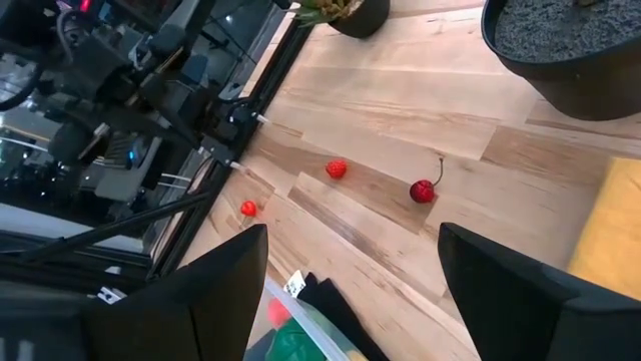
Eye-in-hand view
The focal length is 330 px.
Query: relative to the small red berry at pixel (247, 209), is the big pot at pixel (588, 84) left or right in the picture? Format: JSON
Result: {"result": "right"}
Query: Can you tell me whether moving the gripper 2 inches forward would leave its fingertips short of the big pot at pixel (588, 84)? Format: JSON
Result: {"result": true}
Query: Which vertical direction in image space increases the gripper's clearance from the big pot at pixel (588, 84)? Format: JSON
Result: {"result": "down"}
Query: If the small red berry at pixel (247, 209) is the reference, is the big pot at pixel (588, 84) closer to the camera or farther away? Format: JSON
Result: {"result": "closer"}
